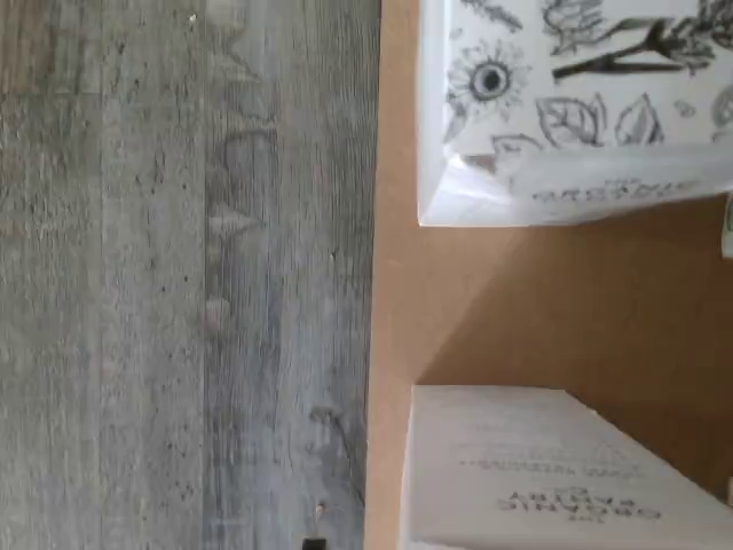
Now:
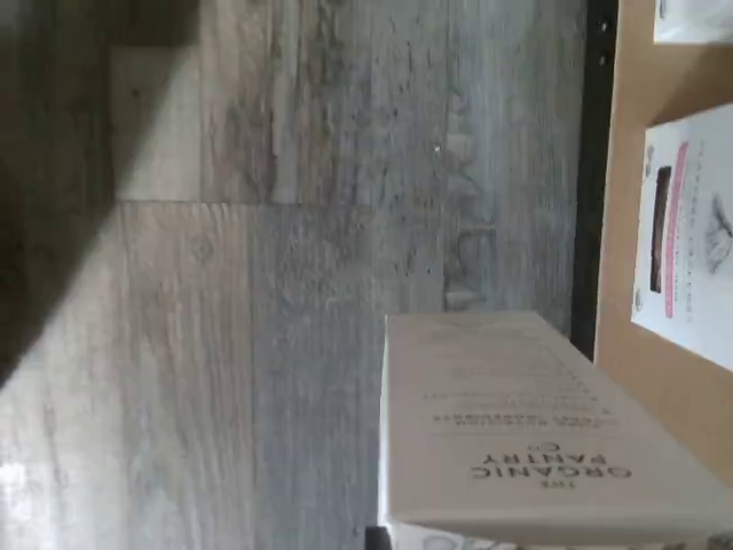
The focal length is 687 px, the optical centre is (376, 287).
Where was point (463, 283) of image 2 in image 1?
[232, 203]
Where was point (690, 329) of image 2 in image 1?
[425, 165]
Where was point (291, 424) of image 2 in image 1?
out of view
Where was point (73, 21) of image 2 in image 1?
out of view
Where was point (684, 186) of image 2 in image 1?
out of view
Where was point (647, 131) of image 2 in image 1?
out of view
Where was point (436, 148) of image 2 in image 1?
[192, 17]
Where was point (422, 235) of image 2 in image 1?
[173, 135]
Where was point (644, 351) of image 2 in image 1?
[442, 269]
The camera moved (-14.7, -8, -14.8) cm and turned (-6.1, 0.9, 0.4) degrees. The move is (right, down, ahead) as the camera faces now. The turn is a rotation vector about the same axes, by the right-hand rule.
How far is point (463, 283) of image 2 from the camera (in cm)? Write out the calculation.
Match in image 1: (232, 203)
Lens distortion: small
Without the rotation = (232, 203) rotated by (6.1, -0.9, -0.4) degrees = (217, 128)
Disparity in x = 217 - 463 = -246 px
Pixels from centre = 217 - 376 = -159 px
Depth = (focal length · move right - pixels from centre · move ahead) / disparity = (687 · (-14.7) - (-159) · (-14.8)) / (-246) = (-10098.9 - 2353.2) / (-246) = -12452.1 / (-246) = 50.6 cm
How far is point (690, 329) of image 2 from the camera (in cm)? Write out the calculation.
Match in image 1: (425, 165)
Lens distortion: small
Without the rotation = (425, 165) rotated by (6.1, -0.9, -0.4) degrees = (414, 88)
Disparity in x = 414 - 690 = -276 px
Pixels from centre = 414 - 376 = 38 px
Depth = (focal length · move right - pixels from centre · move ahead) / disparity = (687 · (-14.7) - 38 · (-14.8)) / (-276) = (-10098.9 - (-562.4)) / (-276) = -9536.5 / (-276) = 34.6 cm
